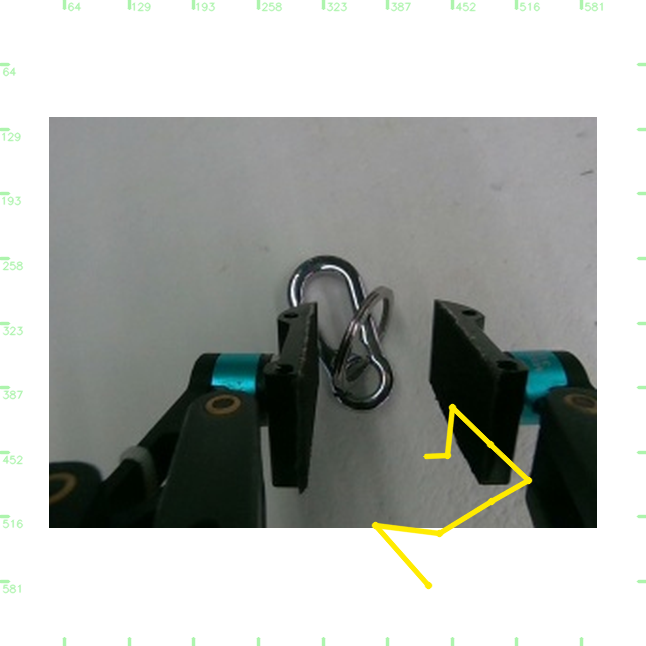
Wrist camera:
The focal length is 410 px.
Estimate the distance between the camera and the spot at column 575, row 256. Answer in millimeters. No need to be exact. approx. 131 mm
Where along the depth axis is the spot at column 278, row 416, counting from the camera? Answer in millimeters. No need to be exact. approx. 72 mm
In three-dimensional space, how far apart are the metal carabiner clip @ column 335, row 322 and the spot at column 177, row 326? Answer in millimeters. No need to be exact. approx. 48 mm
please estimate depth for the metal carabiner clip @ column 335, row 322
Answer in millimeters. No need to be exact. approx. 126 mm
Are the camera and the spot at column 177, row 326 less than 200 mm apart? yes
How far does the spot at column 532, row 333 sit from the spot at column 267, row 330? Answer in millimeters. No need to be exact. approx. 83 mm
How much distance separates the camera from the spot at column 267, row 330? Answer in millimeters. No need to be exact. approx. 126 mm
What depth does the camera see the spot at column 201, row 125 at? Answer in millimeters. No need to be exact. approx. 140 mm
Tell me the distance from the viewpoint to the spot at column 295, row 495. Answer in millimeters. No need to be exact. approx. 117 mm
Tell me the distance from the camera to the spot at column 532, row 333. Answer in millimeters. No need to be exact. approx. 126 mm
